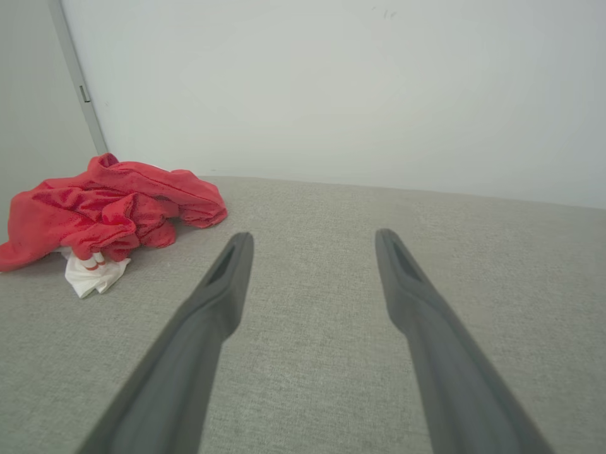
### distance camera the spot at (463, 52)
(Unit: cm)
about 50.7 cm

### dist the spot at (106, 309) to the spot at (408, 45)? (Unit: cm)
about 58.7 cm

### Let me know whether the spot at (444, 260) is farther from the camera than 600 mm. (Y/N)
N

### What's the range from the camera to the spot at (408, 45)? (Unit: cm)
about 52.4 cm

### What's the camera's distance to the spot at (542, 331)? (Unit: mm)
about 225 mm

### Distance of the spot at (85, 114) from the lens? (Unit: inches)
about 28.5 in

